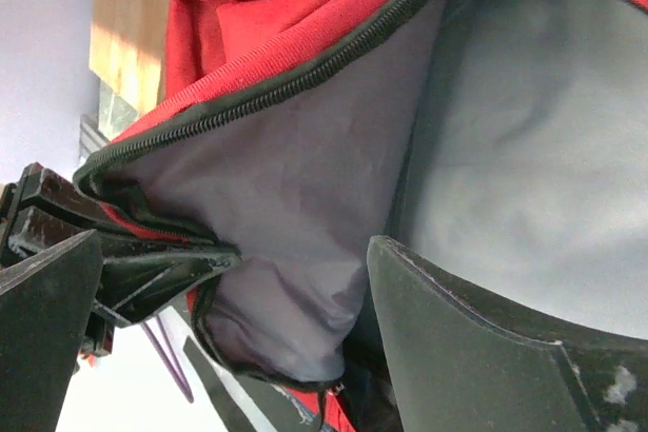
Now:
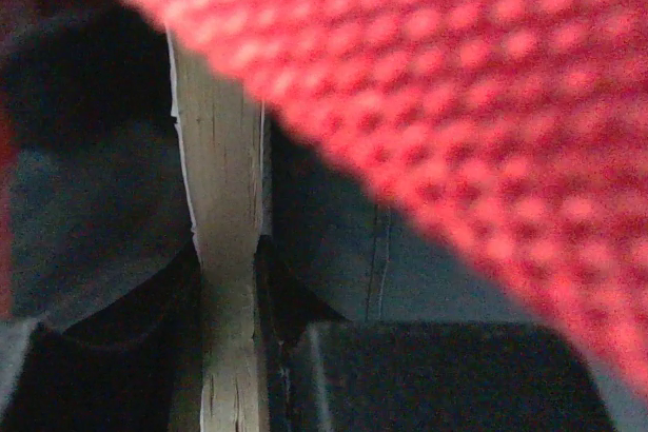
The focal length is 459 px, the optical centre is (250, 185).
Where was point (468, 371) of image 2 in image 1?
on the gripper
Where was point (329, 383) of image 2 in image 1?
on the gripper
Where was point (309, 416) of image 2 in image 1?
on the gripper
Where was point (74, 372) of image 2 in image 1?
on the gripper
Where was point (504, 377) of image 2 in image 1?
on the gripper
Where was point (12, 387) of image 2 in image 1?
on the gripper
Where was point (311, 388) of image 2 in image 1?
on the gripper
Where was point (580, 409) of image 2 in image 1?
on the gripper
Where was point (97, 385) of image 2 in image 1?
on the gripper
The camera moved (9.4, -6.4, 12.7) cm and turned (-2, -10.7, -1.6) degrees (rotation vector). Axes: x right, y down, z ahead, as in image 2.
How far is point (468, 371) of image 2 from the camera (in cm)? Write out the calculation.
Same point in image 1: it moves with the camera, so can't triangulate
Estimated depth: about 3.1 cm
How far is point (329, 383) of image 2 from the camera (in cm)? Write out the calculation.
Same point in image 1: it moves with the camera, so can't triangulate
Estimated depth: about 3.1 cm
